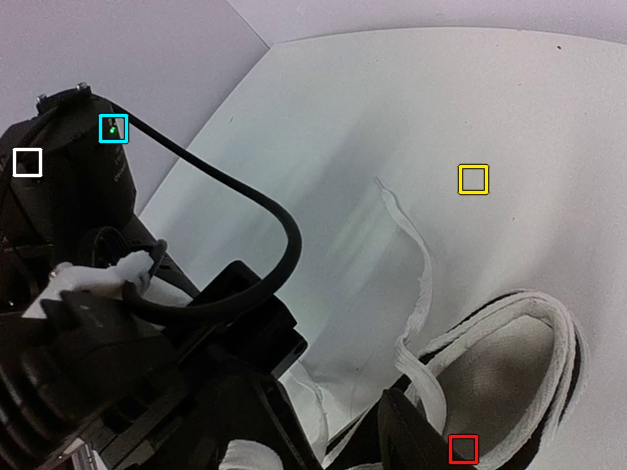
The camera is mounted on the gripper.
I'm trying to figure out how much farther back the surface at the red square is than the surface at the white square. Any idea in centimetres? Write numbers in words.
five centimetres
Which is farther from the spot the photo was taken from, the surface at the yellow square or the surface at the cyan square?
the surface at the yellow square
